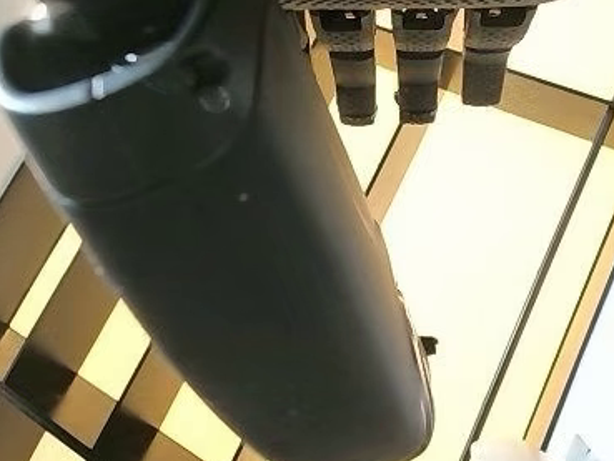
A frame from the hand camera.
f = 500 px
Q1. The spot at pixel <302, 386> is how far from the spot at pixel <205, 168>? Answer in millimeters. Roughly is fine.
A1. Roughly 36 millimeters.

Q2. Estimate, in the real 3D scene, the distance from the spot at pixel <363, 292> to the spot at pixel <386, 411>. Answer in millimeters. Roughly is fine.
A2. Roughly 25 millimeters.

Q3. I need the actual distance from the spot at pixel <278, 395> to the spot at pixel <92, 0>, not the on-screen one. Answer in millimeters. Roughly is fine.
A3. Roughly 52 millimeters.

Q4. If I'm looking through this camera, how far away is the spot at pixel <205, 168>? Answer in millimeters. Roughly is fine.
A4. Roughly 52 millimeters.

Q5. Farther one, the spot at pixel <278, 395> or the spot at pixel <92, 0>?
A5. The spot at pixel <278, 395>.

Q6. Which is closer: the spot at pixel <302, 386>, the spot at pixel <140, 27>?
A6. The spot at pixel <140, 27>.

